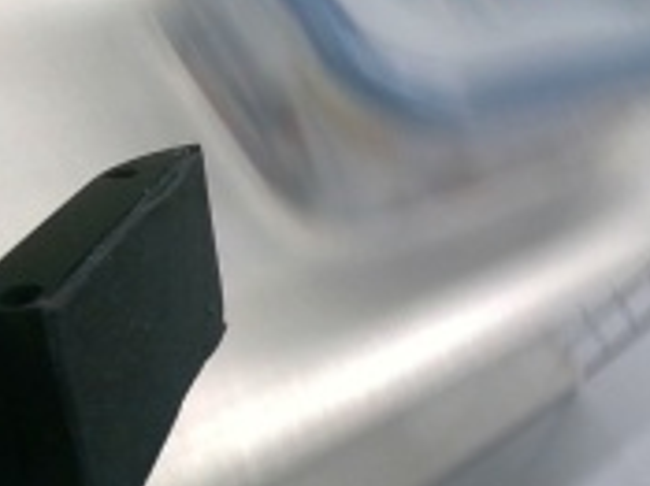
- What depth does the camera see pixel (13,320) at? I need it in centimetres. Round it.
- Estimated at 7 cm.
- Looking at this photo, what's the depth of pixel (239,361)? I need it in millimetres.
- The depth is 350 mm.
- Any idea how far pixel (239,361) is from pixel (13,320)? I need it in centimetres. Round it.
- Roughly 28 cm.
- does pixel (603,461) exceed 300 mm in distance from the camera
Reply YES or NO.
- YES
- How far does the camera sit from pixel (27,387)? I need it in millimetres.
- 77 mm.
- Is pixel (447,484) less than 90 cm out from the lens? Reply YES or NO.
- YES
